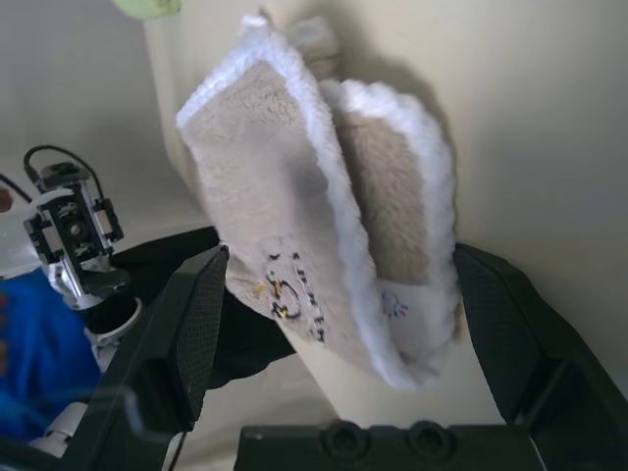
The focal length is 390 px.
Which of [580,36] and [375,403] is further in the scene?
[375,403]

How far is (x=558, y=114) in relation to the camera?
0.090m

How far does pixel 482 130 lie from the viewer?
109 mm

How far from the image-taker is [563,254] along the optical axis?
0.097 meters

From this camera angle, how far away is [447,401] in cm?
16.3

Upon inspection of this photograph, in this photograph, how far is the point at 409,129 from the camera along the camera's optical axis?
11.3 centimetres

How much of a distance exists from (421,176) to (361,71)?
58 mm

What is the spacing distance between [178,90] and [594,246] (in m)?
0.502

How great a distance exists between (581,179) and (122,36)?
1026 millimetres

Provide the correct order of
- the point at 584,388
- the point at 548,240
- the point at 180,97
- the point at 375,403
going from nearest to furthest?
the point at 584,388
the point at 548,240
the point at 375,403
the point at 180,97

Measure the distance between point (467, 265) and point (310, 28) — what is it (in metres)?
0.107

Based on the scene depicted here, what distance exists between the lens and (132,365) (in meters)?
0.075

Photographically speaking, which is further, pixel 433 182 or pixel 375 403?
pixel 375 403

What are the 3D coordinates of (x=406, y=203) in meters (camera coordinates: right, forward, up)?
(0.032, 0.125, 0.010)

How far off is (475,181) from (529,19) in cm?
4.3

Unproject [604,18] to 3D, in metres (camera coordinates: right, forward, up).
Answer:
(0.060, 0.078, 0.044)

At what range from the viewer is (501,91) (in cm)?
10.1

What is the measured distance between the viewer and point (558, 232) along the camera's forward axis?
0.316 ft

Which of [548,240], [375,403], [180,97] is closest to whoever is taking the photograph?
[548,240]

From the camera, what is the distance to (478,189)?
0.115 m

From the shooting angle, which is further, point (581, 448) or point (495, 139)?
point (495, 139)

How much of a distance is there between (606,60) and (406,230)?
67mm

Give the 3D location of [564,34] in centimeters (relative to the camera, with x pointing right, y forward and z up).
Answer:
(5.7, 8.5, 4.4)
